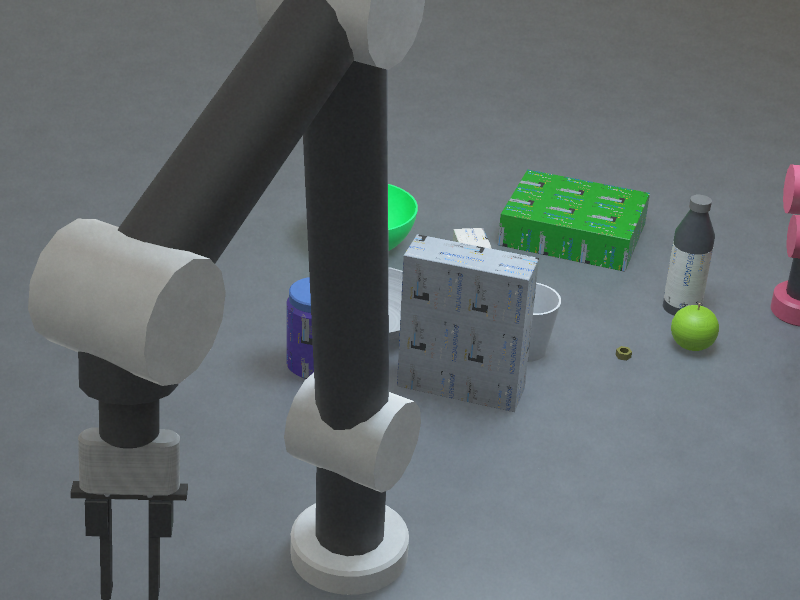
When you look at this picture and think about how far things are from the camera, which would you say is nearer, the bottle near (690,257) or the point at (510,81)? The bottle near (690,257).
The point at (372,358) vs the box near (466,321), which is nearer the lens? The point at (372,358).
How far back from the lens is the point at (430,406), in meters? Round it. 1.9 m.
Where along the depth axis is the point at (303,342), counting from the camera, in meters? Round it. 1.9 m.
